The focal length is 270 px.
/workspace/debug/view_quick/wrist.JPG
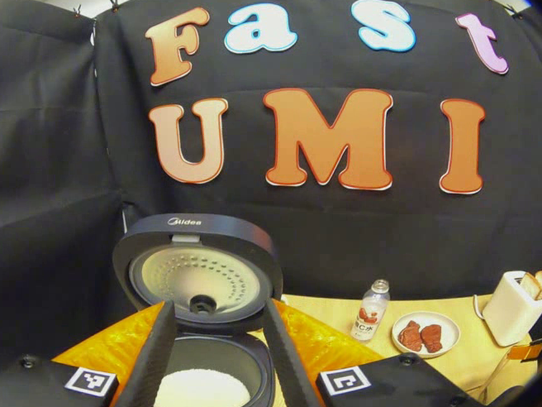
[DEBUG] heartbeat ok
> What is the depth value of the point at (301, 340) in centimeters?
~10.8 centimeters
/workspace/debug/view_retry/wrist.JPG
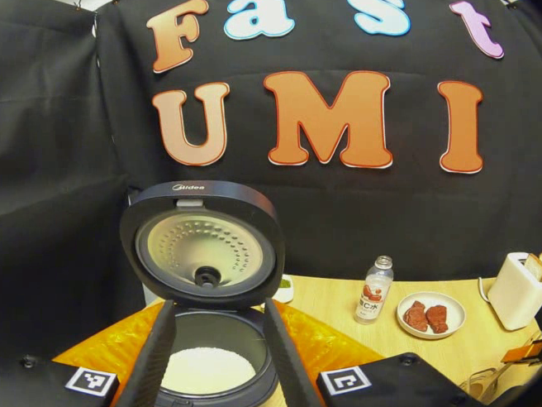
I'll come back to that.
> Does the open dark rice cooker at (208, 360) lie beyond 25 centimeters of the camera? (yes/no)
Yes
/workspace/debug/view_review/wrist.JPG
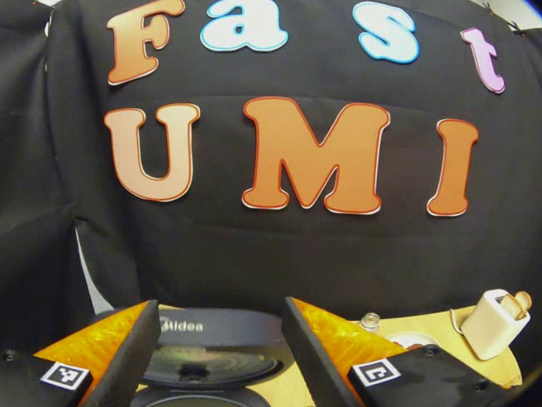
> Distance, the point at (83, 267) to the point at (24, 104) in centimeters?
~78.6 centimeters
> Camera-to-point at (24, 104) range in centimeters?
~52.9 centimeters
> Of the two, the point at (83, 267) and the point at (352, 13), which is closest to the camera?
The point at (352, 13)
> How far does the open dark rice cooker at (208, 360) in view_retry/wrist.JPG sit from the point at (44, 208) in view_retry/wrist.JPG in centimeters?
~72.4 centimeters
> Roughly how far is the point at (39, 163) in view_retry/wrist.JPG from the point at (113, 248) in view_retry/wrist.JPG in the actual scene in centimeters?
~53.6 centimeters
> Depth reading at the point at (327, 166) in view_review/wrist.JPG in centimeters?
~62.8 centimeters
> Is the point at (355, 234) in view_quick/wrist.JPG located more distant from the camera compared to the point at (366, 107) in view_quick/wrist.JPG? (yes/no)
Yes
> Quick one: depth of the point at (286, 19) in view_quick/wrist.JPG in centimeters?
~63.9 centimeters
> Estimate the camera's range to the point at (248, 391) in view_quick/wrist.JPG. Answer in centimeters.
~34.7 centimeters
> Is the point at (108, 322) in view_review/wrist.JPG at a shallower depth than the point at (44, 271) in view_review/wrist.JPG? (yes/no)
Yes
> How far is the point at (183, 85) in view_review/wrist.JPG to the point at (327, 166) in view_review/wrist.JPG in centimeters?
~45.4 centimeters
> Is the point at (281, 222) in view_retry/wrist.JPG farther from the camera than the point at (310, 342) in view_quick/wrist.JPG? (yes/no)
Yes
